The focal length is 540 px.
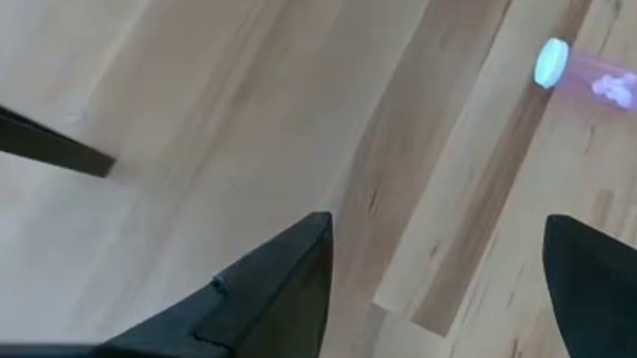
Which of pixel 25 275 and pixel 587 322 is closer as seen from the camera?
pixel 587 322

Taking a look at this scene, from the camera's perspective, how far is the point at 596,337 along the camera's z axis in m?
0.081

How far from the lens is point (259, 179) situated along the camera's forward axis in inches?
11.69

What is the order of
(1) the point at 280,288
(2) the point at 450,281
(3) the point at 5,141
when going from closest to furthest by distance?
(1) the point at 280,288, (3) the point at 5,141, (2) the point at 450,281

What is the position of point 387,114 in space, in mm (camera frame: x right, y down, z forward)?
(39, -36, 299)

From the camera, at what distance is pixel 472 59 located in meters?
0.301

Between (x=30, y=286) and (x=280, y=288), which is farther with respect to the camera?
(x=30, y=286)

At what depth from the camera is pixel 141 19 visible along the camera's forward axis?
30.5 cm

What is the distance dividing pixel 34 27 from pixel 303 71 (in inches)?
5.61

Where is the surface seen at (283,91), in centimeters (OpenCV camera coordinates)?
(-1.8, -4.8, 30.1)

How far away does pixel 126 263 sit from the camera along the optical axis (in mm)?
294

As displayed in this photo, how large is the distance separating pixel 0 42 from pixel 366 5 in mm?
194

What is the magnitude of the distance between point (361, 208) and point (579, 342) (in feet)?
0.686

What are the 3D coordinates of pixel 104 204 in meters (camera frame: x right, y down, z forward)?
(-0.108, 0.013, 0.297)

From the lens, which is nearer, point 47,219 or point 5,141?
point 5,141

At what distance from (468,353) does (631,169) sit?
14.2 centimetres

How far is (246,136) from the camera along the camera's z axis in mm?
299

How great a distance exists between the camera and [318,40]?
0.303m

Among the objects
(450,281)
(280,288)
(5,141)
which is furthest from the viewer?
(450,281)

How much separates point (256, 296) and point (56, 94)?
27.1cm

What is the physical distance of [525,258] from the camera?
0.291 metres

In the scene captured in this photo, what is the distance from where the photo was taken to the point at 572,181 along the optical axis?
294 mm

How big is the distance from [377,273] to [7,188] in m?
0.193
